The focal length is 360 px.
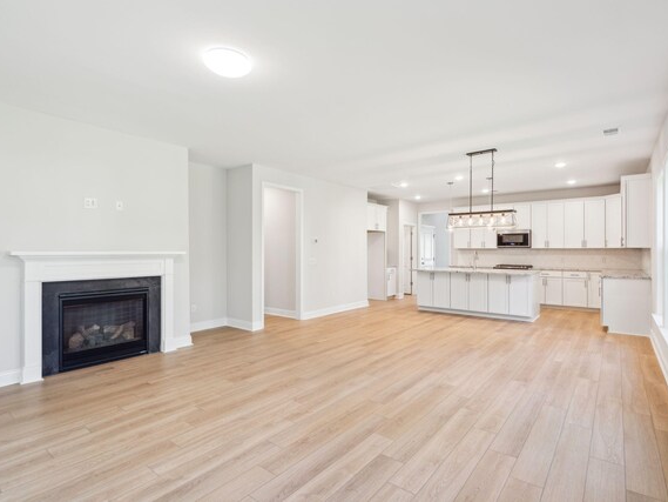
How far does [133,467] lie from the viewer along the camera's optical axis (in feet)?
7.37

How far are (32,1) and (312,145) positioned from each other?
3.13m

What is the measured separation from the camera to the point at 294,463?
225cm

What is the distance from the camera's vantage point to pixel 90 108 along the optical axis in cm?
371

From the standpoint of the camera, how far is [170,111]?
12.3 feet

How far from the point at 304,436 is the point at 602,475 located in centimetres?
186

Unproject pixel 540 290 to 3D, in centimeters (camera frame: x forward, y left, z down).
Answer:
(785, -460, 89)

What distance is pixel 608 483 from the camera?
1994mm

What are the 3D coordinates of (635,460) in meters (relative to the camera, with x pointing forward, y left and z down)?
(2.21, -1.91, 1.32)

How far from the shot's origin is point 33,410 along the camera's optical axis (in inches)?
121

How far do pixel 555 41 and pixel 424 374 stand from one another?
10.2ft

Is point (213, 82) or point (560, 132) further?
point (560, 132)

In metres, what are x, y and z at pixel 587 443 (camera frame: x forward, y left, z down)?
(2.42, -1.74, 1.32)

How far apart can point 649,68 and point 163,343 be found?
5821 millimetres

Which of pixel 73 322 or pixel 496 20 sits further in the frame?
pixel 73 322

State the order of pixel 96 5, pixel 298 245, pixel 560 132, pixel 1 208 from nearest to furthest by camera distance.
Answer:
pixel 96 5 → pixel 1 208 → pixel 560 132 → pixel 298 245

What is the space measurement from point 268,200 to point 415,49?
536 centimetres

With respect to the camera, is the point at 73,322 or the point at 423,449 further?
the point at 73,322

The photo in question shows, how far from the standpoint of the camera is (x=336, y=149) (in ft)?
16.8

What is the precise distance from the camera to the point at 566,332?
5.70 meters

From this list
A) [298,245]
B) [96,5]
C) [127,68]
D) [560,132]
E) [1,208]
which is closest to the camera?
[96,5]

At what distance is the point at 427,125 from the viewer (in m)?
4.12

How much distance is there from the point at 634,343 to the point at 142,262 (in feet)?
22.2
